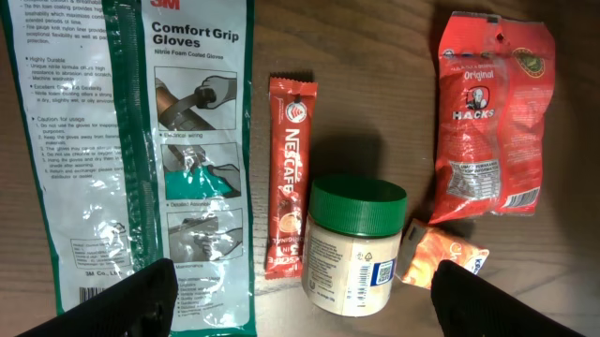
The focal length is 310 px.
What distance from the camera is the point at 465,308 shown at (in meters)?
0.08

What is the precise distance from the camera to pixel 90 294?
20.8 centimetres

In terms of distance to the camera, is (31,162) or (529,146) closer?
(31,162)

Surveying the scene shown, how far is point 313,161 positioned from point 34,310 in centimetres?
22.7

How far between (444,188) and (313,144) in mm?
111

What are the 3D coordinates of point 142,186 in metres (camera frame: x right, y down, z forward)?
(-0.104, 0.012, 0.198)

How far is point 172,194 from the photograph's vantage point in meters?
0.20

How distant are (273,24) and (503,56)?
17.0 centimetres

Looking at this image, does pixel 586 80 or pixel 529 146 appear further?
pixel 586 80

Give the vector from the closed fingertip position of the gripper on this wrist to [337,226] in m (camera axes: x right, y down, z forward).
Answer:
(0.023, 0.002, 0.093)

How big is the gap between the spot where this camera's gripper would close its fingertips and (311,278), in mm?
118

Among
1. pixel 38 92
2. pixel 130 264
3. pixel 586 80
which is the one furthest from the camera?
pixel 586 80

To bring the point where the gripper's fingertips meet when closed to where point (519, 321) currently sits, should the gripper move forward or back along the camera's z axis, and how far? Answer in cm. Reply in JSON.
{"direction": "back", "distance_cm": 3.6}

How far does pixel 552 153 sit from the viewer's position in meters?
0.29

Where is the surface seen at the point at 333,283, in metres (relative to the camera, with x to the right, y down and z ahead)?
(0.020, 0.074, 0.195)

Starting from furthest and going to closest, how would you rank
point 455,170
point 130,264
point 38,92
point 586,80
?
point 586,80, point 455,170, point 130,264, point 38,92

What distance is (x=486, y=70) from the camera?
21.5 cm

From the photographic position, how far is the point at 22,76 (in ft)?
0.56

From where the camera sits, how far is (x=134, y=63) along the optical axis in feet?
0.58

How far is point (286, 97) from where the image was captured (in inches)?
8.24

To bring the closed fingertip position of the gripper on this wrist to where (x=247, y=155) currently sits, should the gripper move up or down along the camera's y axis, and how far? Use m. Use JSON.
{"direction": "up", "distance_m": 0.043}

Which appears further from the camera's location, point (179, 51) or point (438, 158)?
point (438, 158)

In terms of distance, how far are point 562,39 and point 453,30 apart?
129mm

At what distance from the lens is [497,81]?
217mm

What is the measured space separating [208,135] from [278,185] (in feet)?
0.20

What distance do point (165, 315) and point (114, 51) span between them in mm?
155

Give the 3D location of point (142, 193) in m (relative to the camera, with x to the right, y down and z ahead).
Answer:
(-0.104, 0.016, 0.199)
